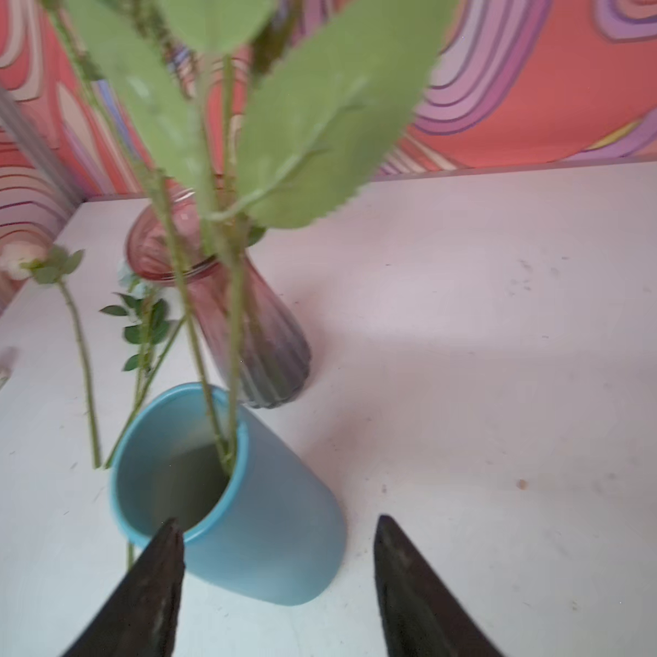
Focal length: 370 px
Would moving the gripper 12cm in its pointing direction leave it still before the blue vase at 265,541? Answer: no
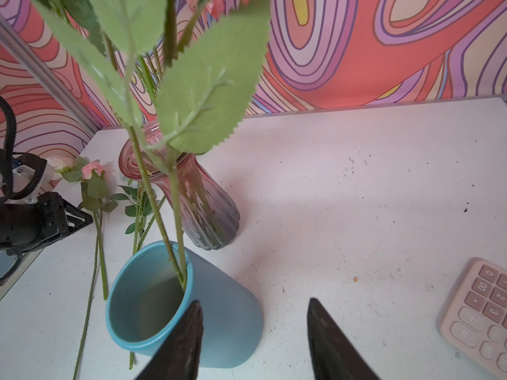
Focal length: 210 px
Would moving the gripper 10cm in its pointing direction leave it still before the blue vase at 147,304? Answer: no
